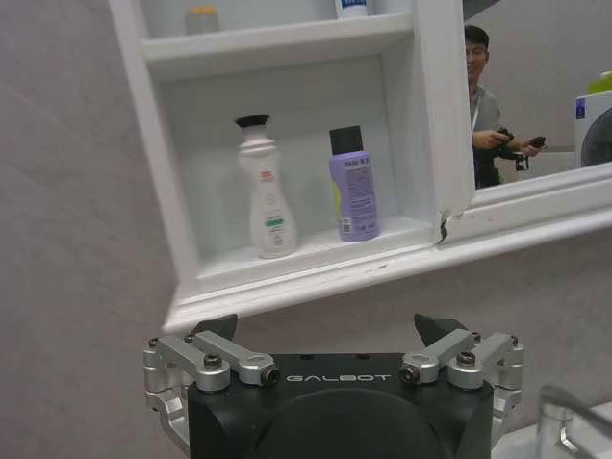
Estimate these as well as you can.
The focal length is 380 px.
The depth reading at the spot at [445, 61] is 14.8 inches.
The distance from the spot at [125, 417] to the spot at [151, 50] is 17.7 inches.
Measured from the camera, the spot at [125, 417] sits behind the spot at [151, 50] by 6.3 inches.
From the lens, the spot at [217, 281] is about 15.3 inches away.
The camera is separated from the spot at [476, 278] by 22.2 inches.
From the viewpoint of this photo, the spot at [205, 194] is 18.1 inches away.
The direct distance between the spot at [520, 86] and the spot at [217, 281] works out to 16.9 inches.
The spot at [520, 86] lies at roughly 18.4 inches from the camera.
